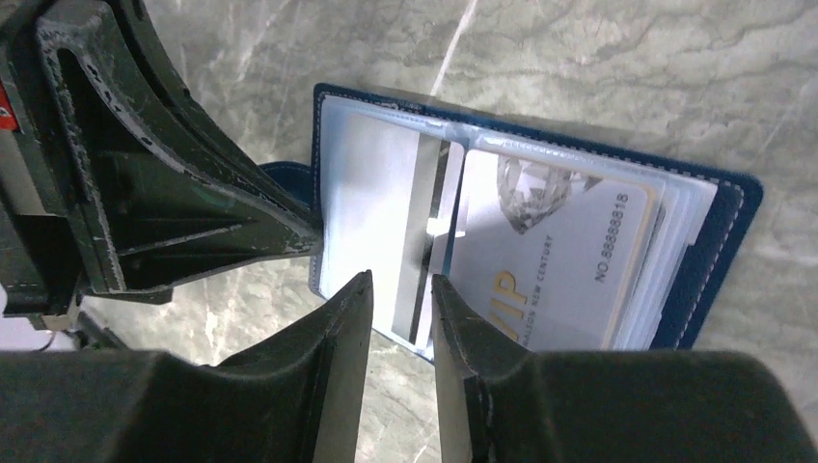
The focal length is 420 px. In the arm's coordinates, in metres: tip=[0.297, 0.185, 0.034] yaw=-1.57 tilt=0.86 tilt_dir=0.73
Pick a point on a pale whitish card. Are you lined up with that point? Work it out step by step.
Pale whitish card: pixel (549, 248)
Where the gripper would land if it went straight down: (425, 270)
Error right in the picture ≈ 0.047 m
Error up in the picture ≈ 0.018 m
Picture right, in the arm's axes = (cos(yaw), sin(yaw)) = (cos(-1.57), sin(-1.57)) = (0.001, -1.000)
Picture up, in the arm's axes = (-sin(yaw), cos(yaw)) = (1.000, 0.001)
Move = error right × picture right + error up × picture up = 0.047 × (0.001, -1.000) + 0.018 × (1.000, 0.001) = (0.018, -0.047) m
New position = tip + move = (0.297, 0.185) + (0.018, -0.047) = (0.315, 0.138) m
Length of the move = √(0.018² + (-0.047)²) = 0.050 m
Lined up (within 0.02 m)? 0.050 ≥ 0.02, so no
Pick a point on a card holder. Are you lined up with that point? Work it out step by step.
Card holder: pixel (430, 118)
Where the gripper would land if it went straight down: (425, 270)
Error right in the picture ≈ -0.001 m
Error up in the picture ≈ 0.056 m
Picture right, in the arm's axes = (cos(yaw), sin(yaw)) = (cos(-1.57), sin(-1.57)) = (0.001, -1.000)
Picture up, in the arm's axes = (-sin(yaw), cos(yaw)) = (1.000, 0.001)
Move = error right × picture right + error up × picture up = -0.001 × (0.001, -1.000) + 0.056 × (1.000, 0.001) = (0.056, 0.001) m
New position = tip + move = (0.297, 0.185) + (0.056, 0.001) = (0.353, 0.186) m
Length of the move = √(0.056² + 0.001²) = 0.056 m
Lined up (within 0.02 m)? 0.056 ≥ 0.02, so no
